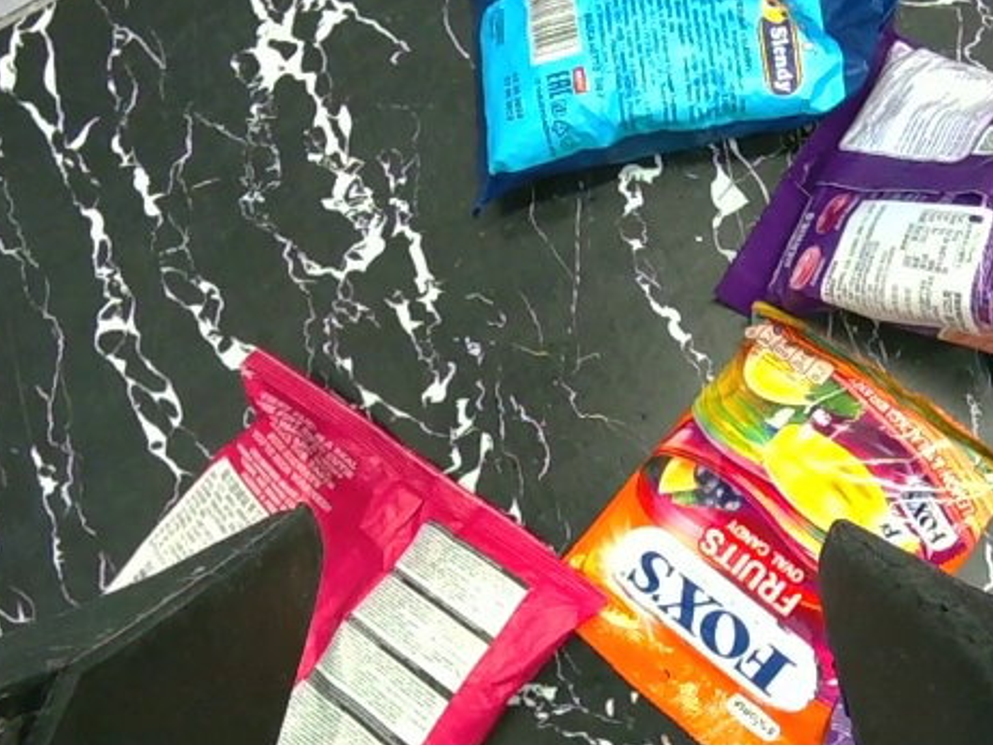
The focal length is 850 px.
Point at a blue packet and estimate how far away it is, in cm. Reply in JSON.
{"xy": [640, 33], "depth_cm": 33.8}
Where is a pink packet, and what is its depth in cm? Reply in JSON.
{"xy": [444, 603], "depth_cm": 36.1}
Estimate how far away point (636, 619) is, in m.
0.36
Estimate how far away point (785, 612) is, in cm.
33.5
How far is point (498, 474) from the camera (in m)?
0.39
